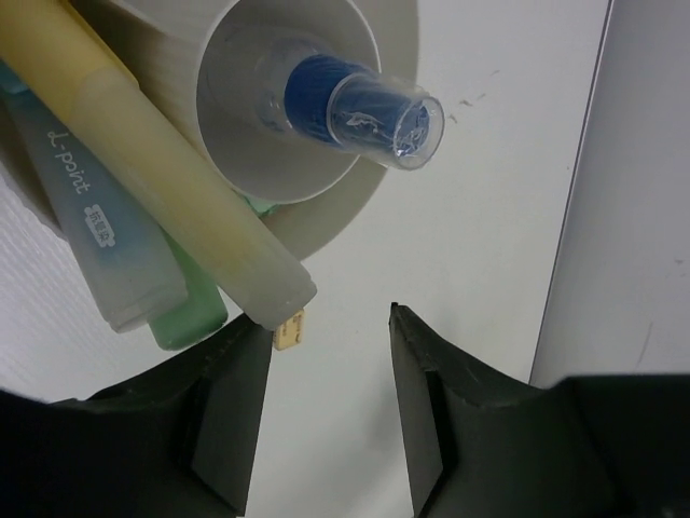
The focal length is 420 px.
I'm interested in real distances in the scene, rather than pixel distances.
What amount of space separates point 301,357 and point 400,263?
0.124 m

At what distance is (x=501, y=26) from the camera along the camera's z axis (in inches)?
13.30

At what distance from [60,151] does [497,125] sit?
1.227 feet

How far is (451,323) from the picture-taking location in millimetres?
523

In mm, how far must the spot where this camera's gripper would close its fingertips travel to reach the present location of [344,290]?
210

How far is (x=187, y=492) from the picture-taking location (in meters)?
0.071

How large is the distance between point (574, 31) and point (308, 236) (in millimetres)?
389

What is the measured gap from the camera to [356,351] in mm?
414

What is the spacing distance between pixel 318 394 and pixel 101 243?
328 mm

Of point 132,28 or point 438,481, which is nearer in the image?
point 438,481

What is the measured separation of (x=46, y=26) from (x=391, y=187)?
0.266 meters

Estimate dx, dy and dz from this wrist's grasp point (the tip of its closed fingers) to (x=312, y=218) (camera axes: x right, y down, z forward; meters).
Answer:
(-0.009, -0.037, 0.038)

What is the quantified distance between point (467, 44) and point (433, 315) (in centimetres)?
28.0

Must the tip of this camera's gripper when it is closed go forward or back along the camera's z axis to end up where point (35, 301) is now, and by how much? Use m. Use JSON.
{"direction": "forward", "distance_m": 0.058}

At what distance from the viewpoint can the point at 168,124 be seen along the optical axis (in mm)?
106

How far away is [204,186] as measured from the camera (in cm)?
10.7

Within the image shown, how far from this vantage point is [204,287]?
0.124 metres

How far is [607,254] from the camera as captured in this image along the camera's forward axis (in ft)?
2.142

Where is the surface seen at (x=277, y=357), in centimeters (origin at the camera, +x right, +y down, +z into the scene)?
(-5.8, 7.9, 34.2)

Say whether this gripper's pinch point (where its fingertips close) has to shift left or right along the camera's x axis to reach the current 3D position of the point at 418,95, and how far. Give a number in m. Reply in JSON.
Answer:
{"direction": "right", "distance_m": 0.023}

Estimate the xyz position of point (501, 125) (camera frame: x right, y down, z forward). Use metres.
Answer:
(0.147, -0.128, 0.402)

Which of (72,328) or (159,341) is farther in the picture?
(72,328)

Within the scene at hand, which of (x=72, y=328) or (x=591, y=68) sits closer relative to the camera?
(x=72, y=328)

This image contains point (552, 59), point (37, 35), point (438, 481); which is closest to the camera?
point (438, 481)

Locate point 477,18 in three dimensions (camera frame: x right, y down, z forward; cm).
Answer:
(9.7, -18.2, 31.6)

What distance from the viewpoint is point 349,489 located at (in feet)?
1.817

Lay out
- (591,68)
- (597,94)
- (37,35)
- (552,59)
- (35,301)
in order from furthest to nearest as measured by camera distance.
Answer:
1. (597,94)
2. (591,68)
3. (552,59)
4. (35,301)
5. (37,35)
